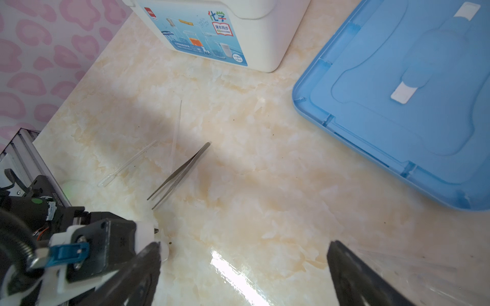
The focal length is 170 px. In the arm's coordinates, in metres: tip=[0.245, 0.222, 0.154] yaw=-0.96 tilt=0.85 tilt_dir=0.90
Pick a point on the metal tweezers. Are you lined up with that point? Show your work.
Metal tweezers: at (184, 168)
Going straight down, the gripper lands at: (275, 231)
Offset right in the image ≈ -0.148 m
Offset up in the image ≈ 0.092 m
Image right, in the arm's axes = (cos(yaw), sin(yaw)) = (cos(-0.96), sin(-0.96)) = (0.574, -0.819)
Image up, in the arm's axes = (-sin(yaw), cos(yaw)) = (0.819, 0.574)
Move = offset right * image right + offset up * image up = -0.148 * (0.574, -0.819) + 0.092 * (0.819, 0.574) = (-0.010, 0.174) m
Goal = tip + move = (0.245, 0.222) + (-0.010, 0.174) = (0.235, 0.396) m
Distance to move = sqrt((-0.010)^2 + 0.174^2) = 0.174 m
Lined up (within 0.02 m)? 0.174 >= 0.02, so no
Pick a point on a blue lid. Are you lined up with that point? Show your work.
Blue lid: at (393, 86)
Going straight down, the gripper lands at: (275, 231)
Offset right in the image ≈ 0.170 m
Offset up in the image ≈ 0.171 m
Image right, in the arm's axes = (cos(yaw), sin(yaw)) = (cos(-0.96), sin(-0.96)) = (0.574, -0.819)
Image up, in the arm's axes = (-sin(yaw), cos(yaw)) = (0.819, 0.574)
Move = offset right * image right + offset up * image up = 0.170 * (0.574, -0.819) + 0.171 * (0.819, 0.574) = (0.238, -0.041) m
Goal = tip + move = (0.245, 0.222) + (0.238, -0.041) = (0.483, 0.181) m
Distance to move = sqrt(0.238^2 + (-0.041)^2) = 0.242 m
Lined up (within 0.02 m)? 0.242 >= 0.02, so no
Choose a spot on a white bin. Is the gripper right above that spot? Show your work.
White bin: at (235, 32)
Going straight down, the gripper lands at: (275, 231)
Offset right in the image ≈ -0.029 m
Offset up in the image ≈ 0.243 m
Image right, in the arm's axes = (cos(yaw), sin(yaw)) = (cos(-0.96), sin(-0.96)) = (0.574, -0.819)
Image up, in the arm's axes = (-sin(yaw), cos(yaw)) = (0.819, 0.574)
Move = offset right * image right + offset up * image up = -0.029 * (0.574, -0.819) + 0.243 * (0.819, 0.574) = (0.182, 0.163) m
Goal = tip + move = (0.245, 0.222) + (0.182, 0.163) = (0.427, 0.385) m
Distance to move = sqrt(0.182^2 + 0.163^2) = 0.244 m
Lined up (within 0.02 m)? 0.244 >= 0.02, so no
